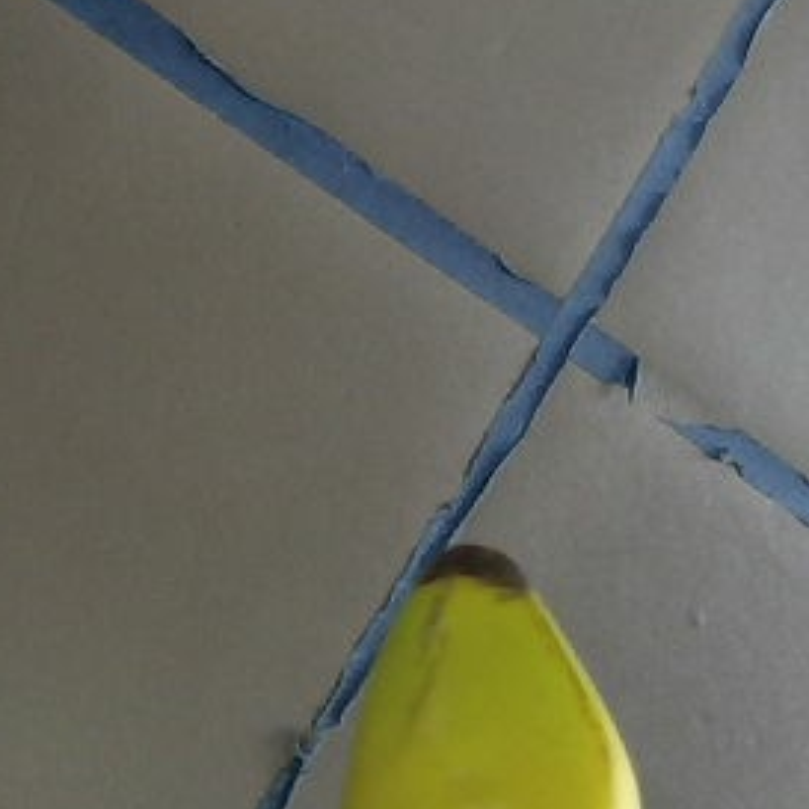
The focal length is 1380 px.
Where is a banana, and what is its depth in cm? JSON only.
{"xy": [490, 792], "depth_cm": 15.2}
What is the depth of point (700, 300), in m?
0.337
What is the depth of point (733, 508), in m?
0.352
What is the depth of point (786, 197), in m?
0.345
